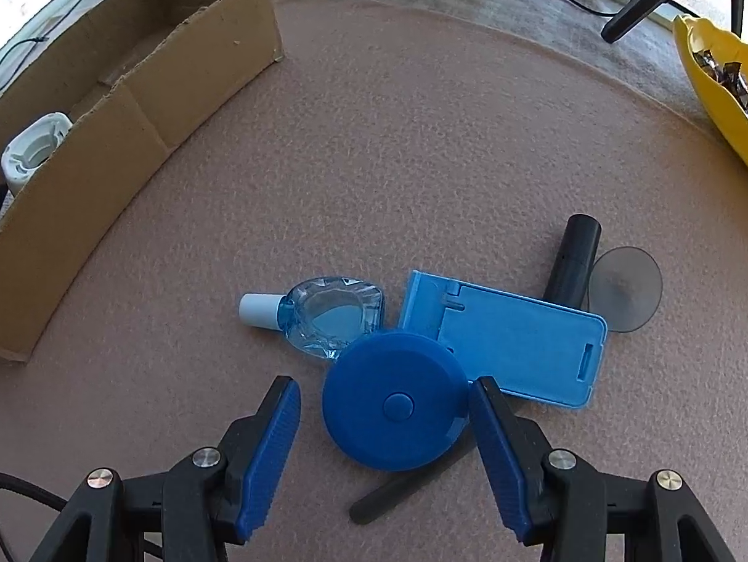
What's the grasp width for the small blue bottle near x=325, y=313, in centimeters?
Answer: roughly 2.8 cm
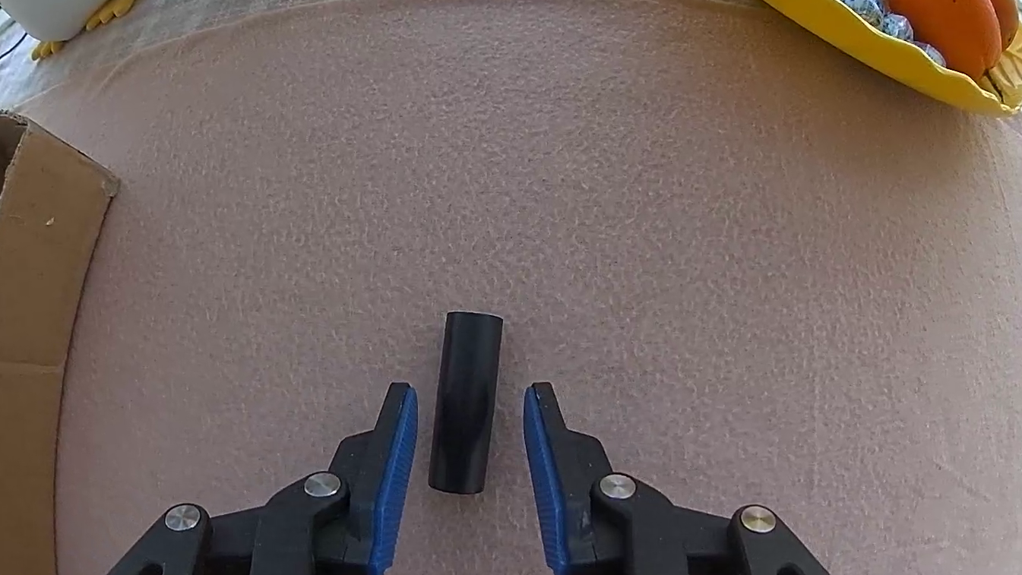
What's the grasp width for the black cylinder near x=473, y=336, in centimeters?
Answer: roughly 1.6 cm
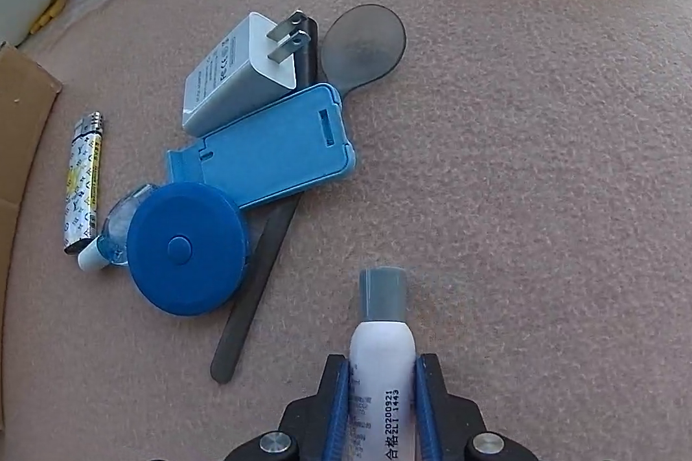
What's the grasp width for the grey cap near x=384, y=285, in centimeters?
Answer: roughly 1.4 cm
